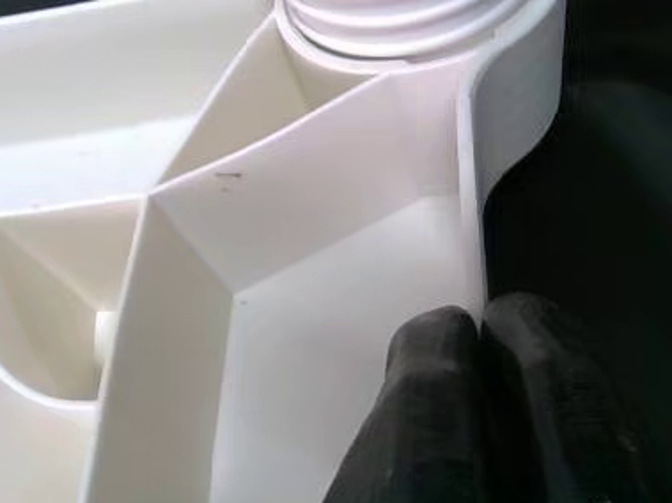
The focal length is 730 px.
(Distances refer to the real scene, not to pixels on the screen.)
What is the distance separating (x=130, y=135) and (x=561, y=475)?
18.4 centimetres

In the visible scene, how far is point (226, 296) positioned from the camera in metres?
0.162

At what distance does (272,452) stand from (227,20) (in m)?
0.097

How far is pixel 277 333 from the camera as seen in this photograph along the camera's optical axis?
15.4cm

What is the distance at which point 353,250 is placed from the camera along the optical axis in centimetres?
15.8

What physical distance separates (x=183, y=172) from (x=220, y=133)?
0.048 feet

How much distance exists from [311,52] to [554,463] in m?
0.117

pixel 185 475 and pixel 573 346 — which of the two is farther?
pixel 185 475

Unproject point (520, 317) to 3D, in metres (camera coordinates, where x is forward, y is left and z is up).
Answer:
(0.082, -0.021, -0.008)

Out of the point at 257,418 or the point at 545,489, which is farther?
the point at 257,418

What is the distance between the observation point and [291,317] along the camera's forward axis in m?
0.154

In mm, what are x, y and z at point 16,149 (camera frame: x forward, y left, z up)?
(229, 94, 30)

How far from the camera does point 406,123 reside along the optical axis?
0.472ft

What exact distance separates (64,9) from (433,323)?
0.448ft

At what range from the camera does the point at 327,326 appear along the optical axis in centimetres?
15.0

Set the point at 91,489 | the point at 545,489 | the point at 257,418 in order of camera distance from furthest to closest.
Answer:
1. the point at 257,418
2. the point at 91,489
3. the point at 545,489

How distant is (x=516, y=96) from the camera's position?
0.142 metres

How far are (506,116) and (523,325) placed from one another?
0.075 m

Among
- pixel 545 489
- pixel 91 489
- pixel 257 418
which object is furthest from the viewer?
pixel 257 418

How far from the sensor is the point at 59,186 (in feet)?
0.690

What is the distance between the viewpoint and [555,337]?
2.97 inches

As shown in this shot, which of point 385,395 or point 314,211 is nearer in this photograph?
point 385,395

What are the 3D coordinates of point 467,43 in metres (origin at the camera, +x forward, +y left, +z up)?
(0.137, -0.025, 0.040)
